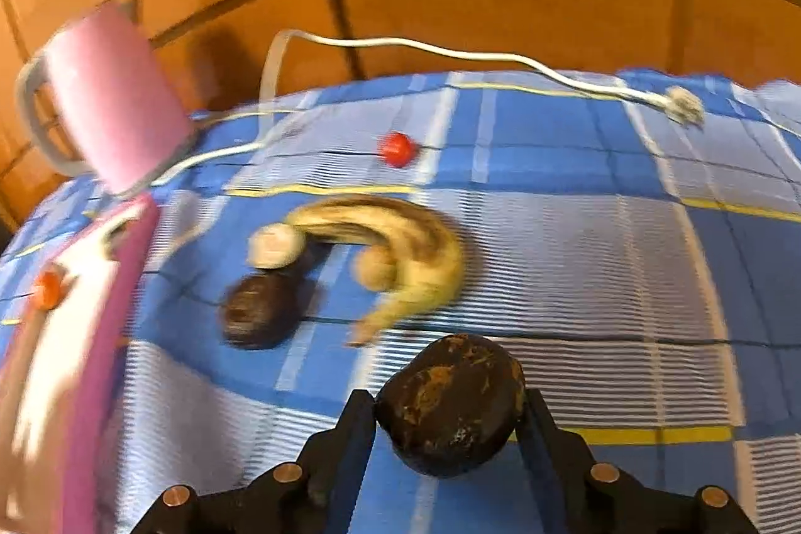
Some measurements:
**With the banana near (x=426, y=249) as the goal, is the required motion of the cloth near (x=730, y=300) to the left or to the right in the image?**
left

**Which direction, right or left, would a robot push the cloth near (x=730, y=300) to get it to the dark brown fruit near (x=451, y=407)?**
left

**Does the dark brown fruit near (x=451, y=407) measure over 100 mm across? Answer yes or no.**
No

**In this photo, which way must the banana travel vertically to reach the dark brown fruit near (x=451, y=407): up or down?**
down

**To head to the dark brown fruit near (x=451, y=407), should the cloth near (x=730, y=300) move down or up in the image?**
down

